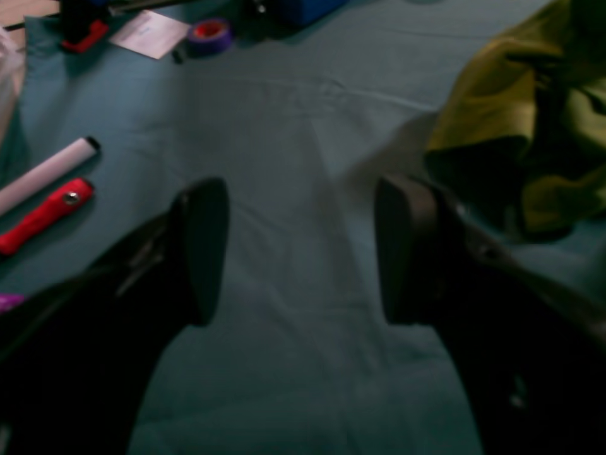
[request] Report the depth value at point column 172, row 112.
A) 34.2 centimetres
B) 50.1 centimetres
[reply] A
[request] Check whether the garment seen at column 577, row 107 lies at a greater depth than point column 112, row 130.
A) No
B) Yes
[reply] A
[request] For this image, determine the depth of the white marker seen at column 19, row 190.
A) 7.9 centimetres
B) 19.0 centimetres
C) 12.2 centimetres
D) 29.5 centimetres
[reply] D
[request] Quick one: depth of point column 291, row 300?
A) 41.3 centimetres
B) 22.3 centimetres
[reply] B
[request] So how much further back is point column 452, row 76 than point column 325, row 196, then?
A) 5.2 centimetres
B) 9.3 centimetres
[reply] A
[request] Estimate the true distance between point column 291, row 300 and the garment seen at column 577, row 107.
A) 43.7 centimetres
B) 21.5 centimetres
[reply] B
[request] So how far away from us is point column 600, row 177 in this picture?
A) 42.4 centimetres
B) 20.0 centimetres
C) 13.7 centimetres
D) 29.1 centimetres
[reply] B
[request] Any idea how far point column 172, row 112 is from the white marker seen at column 19, row 190?
A) 2.1 centimetres
B) 14.6 centimetres
C) 7.6 centimetres
D) 3.9 centimetres
[reply] B
